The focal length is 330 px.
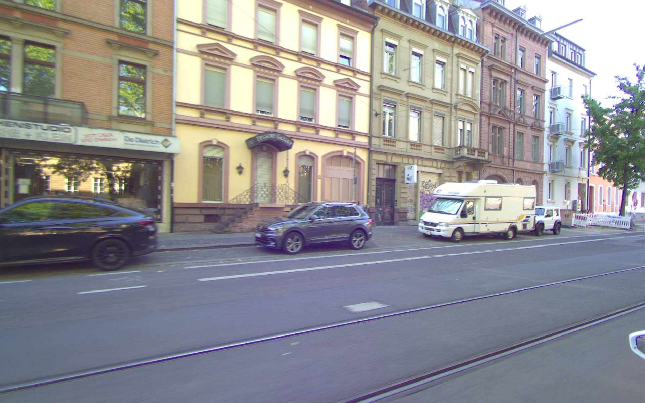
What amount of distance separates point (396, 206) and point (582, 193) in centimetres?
2720

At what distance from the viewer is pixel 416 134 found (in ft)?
74.3

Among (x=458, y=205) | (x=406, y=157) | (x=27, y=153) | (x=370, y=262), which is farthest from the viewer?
(x=406, y=157)

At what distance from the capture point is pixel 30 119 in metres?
11.1

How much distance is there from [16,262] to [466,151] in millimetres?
24041

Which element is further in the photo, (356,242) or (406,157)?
(406,157)

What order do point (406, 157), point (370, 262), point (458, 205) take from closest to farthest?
1. point (370, 262)
2. point (458, 205)
3. point (406, 157)

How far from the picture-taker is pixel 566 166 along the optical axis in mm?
33601

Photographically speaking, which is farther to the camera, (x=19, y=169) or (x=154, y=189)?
(x=19, y=169)

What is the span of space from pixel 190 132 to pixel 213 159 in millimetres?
1675

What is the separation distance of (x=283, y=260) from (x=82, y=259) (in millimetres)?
4809

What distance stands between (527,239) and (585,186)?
1148 inches

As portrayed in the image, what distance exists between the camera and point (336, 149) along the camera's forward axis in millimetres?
19080

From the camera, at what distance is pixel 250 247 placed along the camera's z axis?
11.6m

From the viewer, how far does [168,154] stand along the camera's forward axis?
14.0 m

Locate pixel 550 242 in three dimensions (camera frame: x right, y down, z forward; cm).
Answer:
(985, 162, 1448)

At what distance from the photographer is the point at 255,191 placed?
16.8 m

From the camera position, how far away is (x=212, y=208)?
50.6 ft

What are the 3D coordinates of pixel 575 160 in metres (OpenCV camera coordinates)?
(26.35, -4.38, 34.75)

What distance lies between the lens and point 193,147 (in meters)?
15.0

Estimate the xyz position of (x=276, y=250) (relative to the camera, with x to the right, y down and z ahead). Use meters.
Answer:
(-1.63, 1.49, 11.06)

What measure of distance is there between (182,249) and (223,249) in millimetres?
1290

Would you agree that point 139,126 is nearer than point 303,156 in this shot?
Yes
